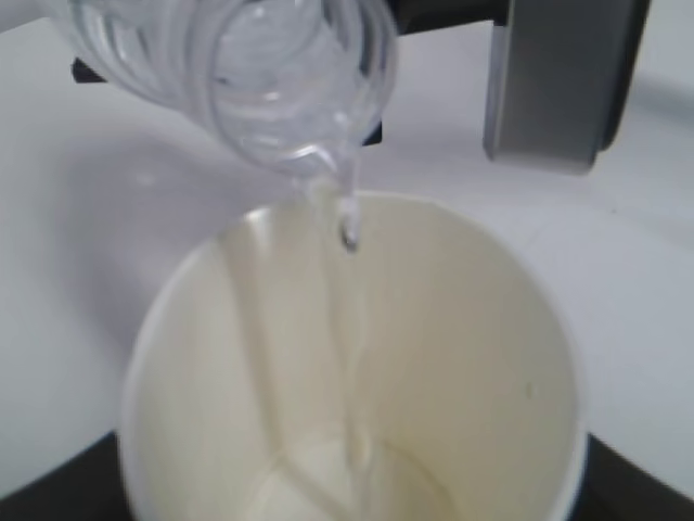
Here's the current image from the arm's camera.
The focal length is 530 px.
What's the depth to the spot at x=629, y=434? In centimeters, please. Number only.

18.6

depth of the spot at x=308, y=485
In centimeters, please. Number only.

15.4

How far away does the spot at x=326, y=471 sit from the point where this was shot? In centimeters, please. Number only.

15.6

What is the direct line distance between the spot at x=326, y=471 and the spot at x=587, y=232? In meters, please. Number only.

0.171

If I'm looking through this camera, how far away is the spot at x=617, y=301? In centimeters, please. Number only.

22.7

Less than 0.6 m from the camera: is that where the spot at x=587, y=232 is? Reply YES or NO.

YES

